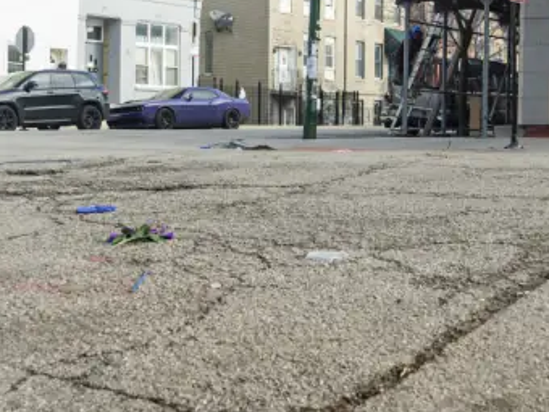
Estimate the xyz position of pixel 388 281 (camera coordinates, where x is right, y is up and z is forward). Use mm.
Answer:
(512, -341, 4629)

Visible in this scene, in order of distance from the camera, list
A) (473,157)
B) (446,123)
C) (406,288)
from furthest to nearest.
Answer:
(446,123) > (473,157) > (406,288)

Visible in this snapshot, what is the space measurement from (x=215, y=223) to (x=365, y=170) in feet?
11.2

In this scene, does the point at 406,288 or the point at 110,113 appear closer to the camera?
the point at 406,288

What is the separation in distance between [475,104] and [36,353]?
67.9 feet

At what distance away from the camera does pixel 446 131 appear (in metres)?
23.5

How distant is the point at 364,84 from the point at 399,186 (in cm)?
4386

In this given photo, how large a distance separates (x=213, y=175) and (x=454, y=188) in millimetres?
2390

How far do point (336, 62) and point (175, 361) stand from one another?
1840 inches

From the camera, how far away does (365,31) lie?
169 ft

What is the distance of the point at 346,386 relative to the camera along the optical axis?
3.29m

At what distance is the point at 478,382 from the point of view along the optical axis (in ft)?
10.8

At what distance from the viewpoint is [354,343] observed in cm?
375

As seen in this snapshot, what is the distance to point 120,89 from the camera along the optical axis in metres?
38.0

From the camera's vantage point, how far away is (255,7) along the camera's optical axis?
46711mm

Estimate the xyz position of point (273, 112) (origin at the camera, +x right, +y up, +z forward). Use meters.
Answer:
(-0.01, 4.17, 46.44)

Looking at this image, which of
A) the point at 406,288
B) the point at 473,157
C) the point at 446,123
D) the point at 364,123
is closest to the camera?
the point at 406,288

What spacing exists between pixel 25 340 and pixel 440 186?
14.6 feet

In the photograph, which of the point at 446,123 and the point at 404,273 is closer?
the point at 404,273

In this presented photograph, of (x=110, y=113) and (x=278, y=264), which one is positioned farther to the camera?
(x=110, y=113)

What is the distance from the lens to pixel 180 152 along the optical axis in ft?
44.5

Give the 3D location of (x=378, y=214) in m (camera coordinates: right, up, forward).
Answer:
(0.65, -0.05, 6.48)

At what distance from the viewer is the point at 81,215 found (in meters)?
6.98
